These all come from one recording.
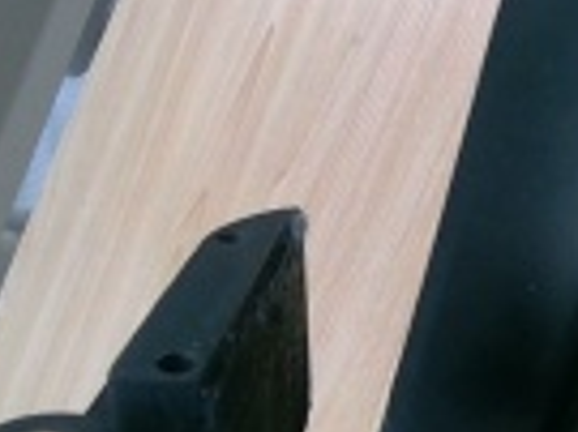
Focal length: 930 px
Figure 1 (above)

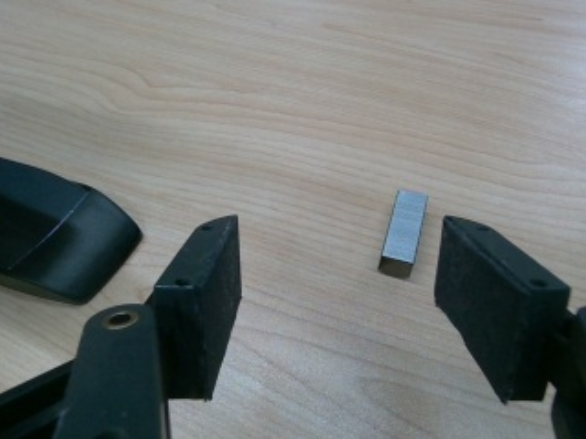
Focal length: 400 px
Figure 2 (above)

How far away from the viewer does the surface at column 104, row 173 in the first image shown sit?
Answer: Looking through the camera, the surface at column 104, row 173 in the first image shown is about 19.0 inches away.
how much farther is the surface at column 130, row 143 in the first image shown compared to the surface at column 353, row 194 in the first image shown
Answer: Seen from the camera, the surface at column 130, row 143 in the first image shown lies further off than the surface at column 353, row 194 in the first image shown by about 6.3 inches.
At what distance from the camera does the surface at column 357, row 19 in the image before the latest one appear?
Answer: In camera coordinates, the surface at column 357, row 19 in the image before the latest one has a depth of 13.2 inches.
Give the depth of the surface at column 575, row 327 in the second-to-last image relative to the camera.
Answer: The estimated depth of the surface at column 575, row 327 in the second-to-last image from the camera is 3.7 inches.
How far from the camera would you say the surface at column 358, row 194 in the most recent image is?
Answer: The photo places the surface at column 358, row 194 in the most recent image at a depth of 7.2 inches.
